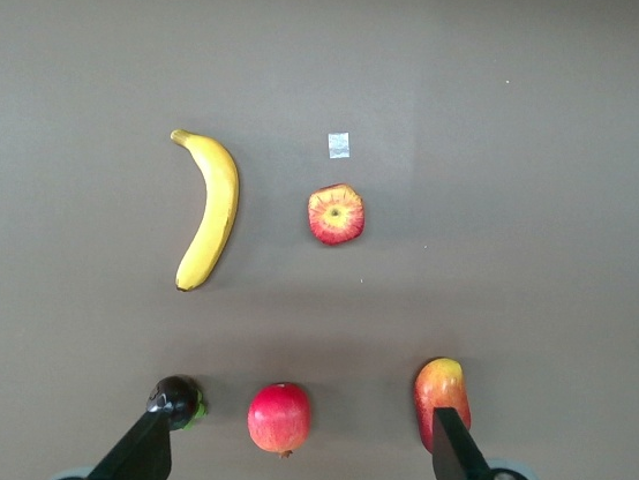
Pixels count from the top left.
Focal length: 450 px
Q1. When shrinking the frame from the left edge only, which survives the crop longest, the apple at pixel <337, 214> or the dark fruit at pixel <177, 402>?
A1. the apple

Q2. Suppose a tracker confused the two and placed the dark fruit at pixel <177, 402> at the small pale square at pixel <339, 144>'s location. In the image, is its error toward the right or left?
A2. right

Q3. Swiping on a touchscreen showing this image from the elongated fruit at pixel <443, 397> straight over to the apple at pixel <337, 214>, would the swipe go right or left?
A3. left

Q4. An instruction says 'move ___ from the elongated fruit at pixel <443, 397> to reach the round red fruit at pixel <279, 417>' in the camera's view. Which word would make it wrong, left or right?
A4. right

